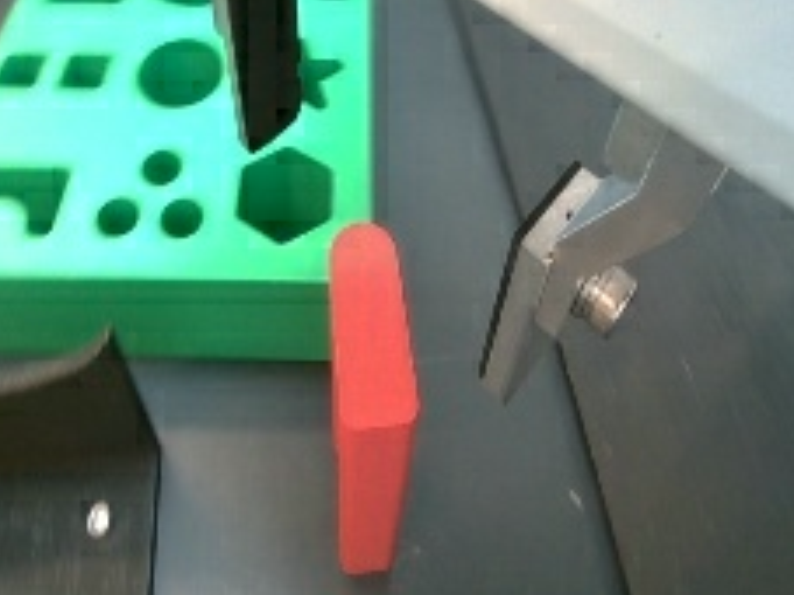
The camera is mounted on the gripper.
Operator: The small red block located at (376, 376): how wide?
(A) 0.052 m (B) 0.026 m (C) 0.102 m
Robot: B
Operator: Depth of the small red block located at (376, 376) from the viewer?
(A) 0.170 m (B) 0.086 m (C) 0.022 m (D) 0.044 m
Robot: A
